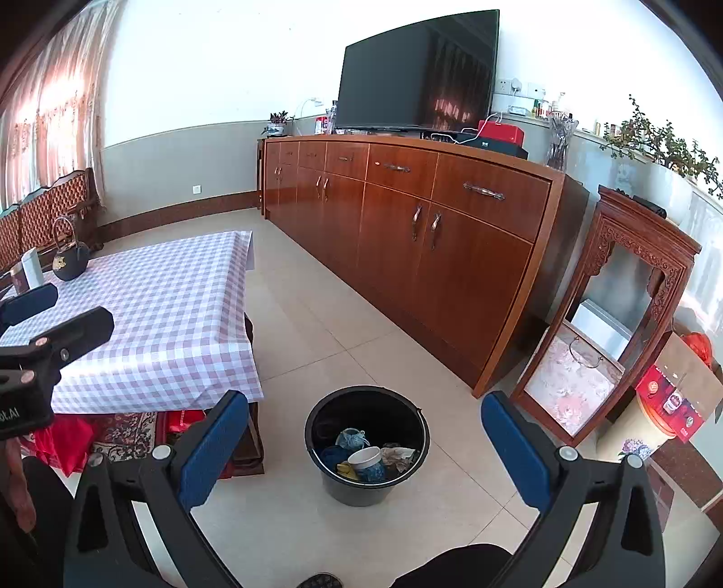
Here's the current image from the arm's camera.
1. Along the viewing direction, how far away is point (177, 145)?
Point (177, 145) is at a depth of 1.879 meters.
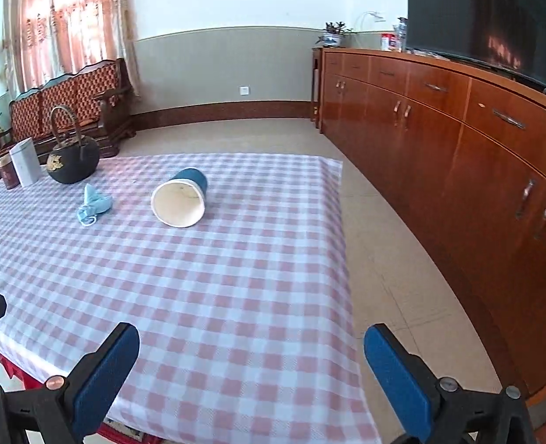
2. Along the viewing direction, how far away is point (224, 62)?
Point (224, 62) is at a depth of 2.245 meters.
